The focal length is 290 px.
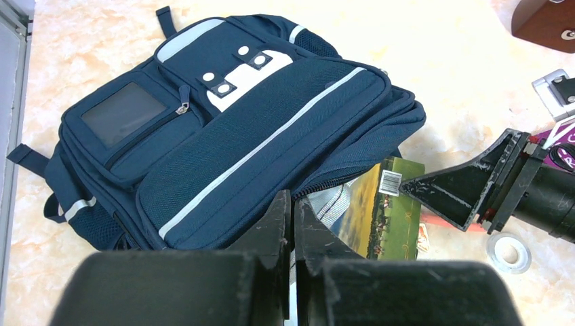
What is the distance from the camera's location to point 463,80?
1.516 ft

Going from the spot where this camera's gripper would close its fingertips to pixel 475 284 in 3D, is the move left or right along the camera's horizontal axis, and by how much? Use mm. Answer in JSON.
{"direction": "right", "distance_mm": 20}

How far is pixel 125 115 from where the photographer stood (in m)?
0.348

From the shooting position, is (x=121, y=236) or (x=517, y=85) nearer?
(x=121, y=236)

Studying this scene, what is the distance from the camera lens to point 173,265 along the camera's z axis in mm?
33

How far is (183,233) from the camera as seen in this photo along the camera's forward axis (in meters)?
0.215

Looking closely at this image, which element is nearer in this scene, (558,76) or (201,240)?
(201,240)

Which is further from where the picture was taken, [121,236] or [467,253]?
[467,253]

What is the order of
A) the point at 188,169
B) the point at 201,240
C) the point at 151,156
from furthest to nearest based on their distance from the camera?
1. the point at 151,156
2. the point at 188,169
3. the point at 201,240

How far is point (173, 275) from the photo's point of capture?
0.105 ft

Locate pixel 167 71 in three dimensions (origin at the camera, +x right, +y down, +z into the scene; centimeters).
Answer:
(-16.4, -12.0, 38.2)

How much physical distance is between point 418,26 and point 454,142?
219 mm

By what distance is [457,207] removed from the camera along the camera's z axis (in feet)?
0.931

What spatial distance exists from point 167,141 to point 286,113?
0.492 ft

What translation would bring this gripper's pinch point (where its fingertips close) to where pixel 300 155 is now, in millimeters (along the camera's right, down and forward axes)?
(7, -25, 85)

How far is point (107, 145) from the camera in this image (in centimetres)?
32.8

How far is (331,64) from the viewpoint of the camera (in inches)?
11.59

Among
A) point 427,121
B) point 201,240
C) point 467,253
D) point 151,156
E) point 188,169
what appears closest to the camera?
point 201,240

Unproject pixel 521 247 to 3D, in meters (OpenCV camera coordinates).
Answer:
(0.293, 0.108, 0.370)

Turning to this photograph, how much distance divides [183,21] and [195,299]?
56.8 cm

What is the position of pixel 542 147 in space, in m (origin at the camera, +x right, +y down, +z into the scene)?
(0.207, -0.013, 0.240)

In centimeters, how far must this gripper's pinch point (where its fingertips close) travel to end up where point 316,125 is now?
11.3

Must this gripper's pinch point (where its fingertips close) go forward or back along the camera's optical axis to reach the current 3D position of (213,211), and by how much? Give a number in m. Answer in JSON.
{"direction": "forward", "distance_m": 0.072}

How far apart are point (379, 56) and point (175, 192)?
392mm

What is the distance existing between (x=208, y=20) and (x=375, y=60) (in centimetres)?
26.7

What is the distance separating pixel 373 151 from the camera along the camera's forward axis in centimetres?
21.8

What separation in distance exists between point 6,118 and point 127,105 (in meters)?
0.283
